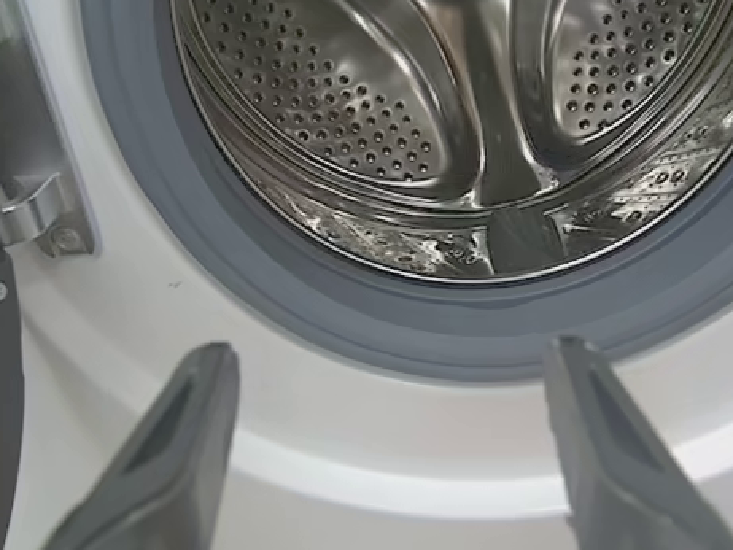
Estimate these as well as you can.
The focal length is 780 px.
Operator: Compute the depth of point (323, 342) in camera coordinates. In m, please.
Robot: 0.405
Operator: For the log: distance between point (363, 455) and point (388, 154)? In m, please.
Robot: 0.403
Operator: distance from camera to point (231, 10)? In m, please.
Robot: 0.726
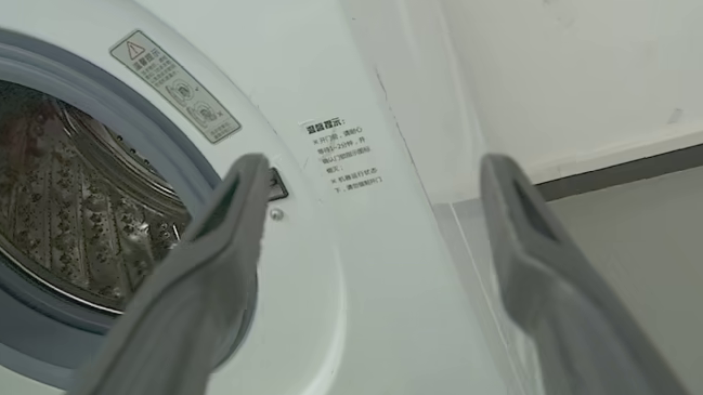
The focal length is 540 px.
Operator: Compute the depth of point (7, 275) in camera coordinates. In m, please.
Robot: 0.556
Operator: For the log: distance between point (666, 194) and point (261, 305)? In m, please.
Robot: 0.767
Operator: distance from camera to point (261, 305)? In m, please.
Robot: 0.418
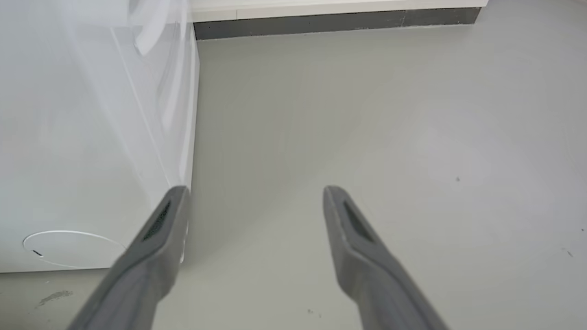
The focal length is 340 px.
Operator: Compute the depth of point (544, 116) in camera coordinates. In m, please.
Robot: 0.704
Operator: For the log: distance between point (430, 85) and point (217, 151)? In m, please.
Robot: 0.467
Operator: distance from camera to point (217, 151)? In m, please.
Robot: 0.604
